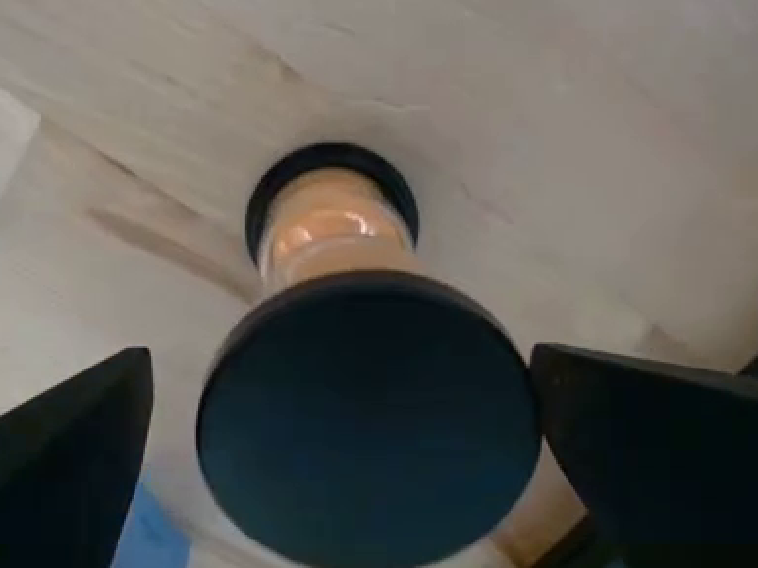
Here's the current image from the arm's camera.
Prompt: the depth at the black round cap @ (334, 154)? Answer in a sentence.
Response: From the lens, the black round cap @ (334, 154) is about 16.8 centimetres away.

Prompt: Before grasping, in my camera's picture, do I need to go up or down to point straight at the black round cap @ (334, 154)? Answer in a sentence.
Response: As shown by the wrist cam, the gripper reaches the black round cap @ (334, 154) in aim by moving up.

